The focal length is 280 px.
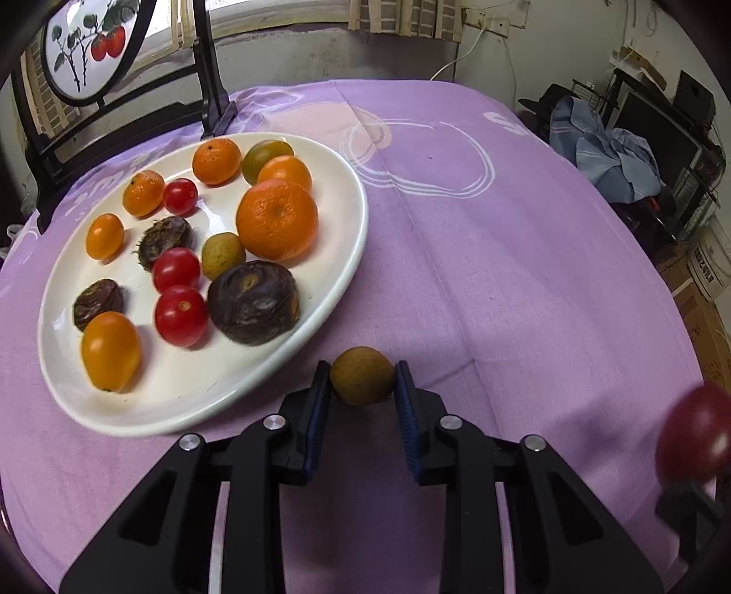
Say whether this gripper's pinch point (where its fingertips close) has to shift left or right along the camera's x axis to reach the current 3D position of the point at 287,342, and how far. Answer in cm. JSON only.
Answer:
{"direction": "left", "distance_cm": 2.7}

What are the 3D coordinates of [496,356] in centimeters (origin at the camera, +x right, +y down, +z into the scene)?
(7.2, 2.9, 13.5)

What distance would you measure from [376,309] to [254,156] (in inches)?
5.67

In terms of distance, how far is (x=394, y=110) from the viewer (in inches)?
11.19

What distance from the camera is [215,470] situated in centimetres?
6.4

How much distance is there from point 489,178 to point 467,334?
0.516 ft

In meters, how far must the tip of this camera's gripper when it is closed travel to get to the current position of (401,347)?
0.025

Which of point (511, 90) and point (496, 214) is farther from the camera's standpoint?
point (511, 90)

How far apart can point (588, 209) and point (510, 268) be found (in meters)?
0.167

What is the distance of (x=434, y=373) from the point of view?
0.131 meters

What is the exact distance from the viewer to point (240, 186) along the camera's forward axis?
0.203 meters

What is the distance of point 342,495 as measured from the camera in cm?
10.1

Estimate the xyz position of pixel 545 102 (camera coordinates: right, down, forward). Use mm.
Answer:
(666, -715, 653)

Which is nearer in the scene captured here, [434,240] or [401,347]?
[401,347]

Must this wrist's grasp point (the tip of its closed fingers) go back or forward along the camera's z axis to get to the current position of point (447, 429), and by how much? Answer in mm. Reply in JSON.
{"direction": "back", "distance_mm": 55}

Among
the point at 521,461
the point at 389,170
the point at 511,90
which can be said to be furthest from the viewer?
the point at 511,90

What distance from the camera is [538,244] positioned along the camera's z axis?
177 millimetres

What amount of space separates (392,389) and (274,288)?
6.6cm

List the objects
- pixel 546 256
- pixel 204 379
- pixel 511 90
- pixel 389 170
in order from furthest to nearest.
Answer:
pixel 511 90, pixel 389 170, pixel 546 256, pixel 204 379

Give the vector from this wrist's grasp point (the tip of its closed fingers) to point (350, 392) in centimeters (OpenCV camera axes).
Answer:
(-0.4, 0.1, -2.4)

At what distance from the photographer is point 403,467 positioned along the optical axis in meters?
0.108

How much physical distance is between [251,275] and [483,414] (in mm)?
130

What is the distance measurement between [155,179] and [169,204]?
43mm

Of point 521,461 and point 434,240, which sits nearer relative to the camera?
point 521,461

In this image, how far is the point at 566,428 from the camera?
110mm

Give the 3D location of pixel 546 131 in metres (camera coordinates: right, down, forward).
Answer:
(0.670, -0.613, 0.711)

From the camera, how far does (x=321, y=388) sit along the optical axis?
0.333ft
